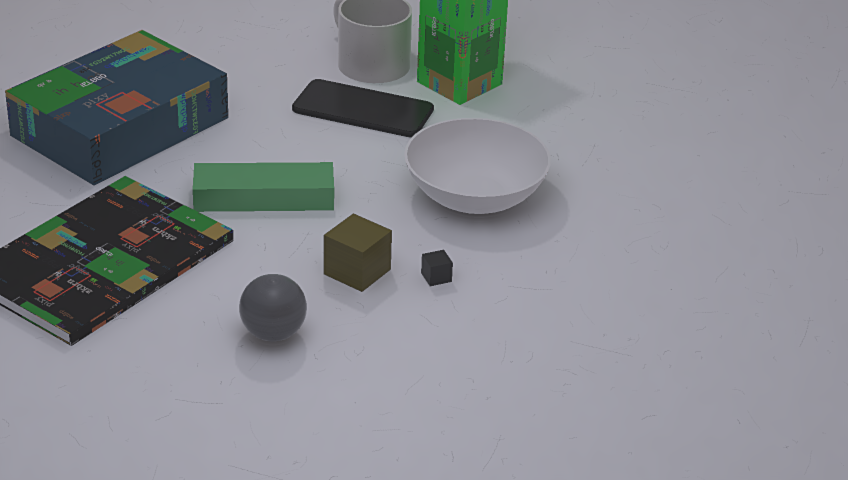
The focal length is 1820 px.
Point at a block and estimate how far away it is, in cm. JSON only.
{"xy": [436, 267], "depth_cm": 187.1}
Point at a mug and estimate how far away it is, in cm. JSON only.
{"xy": [373, 39], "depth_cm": 218.3}
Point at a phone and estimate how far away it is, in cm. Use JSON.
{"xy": [363, 107], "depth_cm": 215.5}
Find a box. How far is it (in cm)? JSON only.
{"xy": [117, 106], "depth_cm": 203.5}
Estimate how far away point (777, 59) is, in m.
2.302
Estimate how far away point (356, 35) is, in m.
2.187
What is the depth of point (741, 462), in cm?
167.6
